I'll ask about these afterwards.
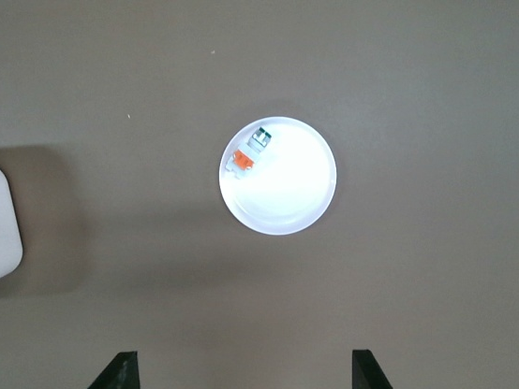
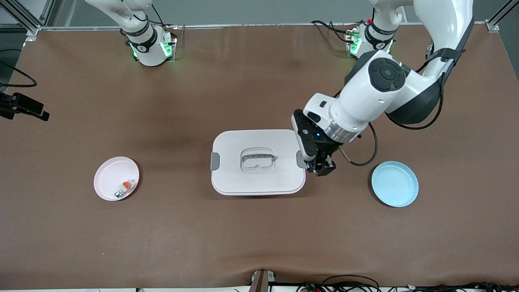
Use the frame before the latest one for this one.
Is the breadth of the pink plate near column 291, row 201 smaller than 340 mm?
Yes.
